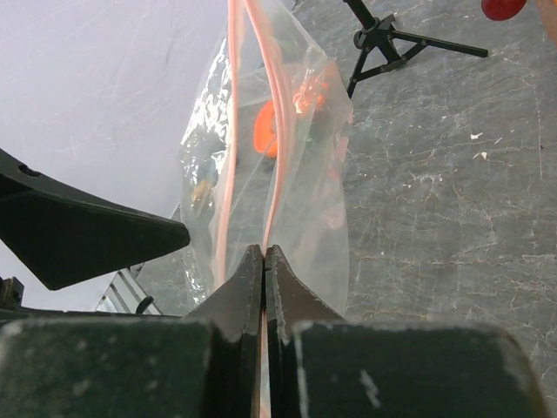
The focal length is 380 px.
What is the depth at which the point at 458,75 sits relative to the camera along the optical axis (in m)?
0.410

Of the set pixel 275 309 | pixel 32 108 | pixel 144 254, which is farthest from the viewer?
pixel 32 108

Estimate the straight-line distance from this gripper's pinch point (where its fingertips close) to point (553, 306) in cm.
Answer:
22.9

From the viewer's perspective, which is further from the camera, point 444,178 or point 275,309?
point 444,178

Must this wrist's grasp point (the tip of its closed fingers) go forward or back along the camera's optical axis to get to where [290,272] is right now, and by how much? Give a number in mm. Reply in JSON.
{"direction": "back", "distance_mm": 36}

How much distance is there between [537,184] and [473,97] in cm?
12.4

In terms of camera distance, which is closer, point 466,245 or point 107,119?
point 466,245

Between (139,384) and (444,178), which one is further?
(444,178)

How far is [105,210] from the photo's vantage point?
0.568ft

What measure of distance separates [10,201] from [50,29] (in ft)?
1.987

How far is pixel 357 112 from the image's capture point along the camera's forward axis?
1.622 feet

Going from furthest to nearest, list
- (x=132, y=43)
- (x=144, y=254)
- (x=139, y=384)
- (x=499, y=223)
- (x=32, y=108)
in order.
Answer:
(x=132, y=43), (x=32, y=108), (x=499, y=223), (x=144, y=254), (x=139, y=384)

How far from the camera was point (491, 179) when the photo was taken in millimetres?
331

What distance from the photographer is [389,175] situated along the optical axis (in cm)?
41.0

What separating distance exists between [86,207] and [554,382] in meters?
0.295

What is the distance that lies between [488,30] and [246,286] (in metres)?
0.445

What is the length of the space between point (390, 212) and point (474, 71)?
17.5 cm

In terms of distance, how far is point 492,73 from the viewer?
38.2cm

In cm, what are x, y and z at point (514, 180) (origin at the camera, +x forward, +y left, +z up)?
(31.7, -19.7, 2.4)

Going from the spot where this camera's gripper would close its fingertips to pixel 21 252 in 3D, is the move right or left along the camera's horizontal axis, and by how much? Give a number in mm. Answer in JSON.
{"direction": "left", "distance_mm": 114}

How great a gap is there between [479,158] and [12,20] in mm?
696

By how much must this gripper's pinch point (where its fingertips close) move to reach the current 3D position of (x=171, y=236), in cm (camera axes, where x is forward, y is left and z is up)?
(4.4, 5.0, 0.3)

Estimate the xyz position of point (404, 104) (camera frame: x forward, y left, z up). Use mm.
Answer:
(445, -147, 122)

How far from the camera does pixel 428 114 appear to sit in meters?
0.413

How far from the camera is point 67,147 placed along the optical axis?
66.3 cm

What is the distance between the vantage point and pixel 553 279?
26.8 centimetres

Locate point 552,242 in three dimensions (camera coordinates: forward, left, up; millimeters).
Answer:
(279, -201, -25)
